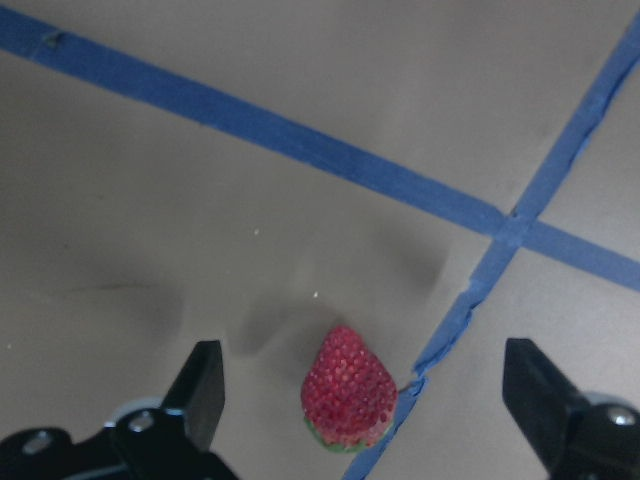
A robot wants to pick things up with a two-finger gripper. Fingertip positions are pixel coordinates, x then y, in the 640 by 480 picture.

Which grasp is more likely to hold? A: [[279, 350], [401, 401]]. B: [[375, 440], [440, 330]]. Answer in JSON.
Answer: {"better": "A", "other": "slips"}

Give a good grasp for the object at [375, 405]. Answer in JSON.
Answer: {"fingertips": [[264, 394], [419, 357]]}

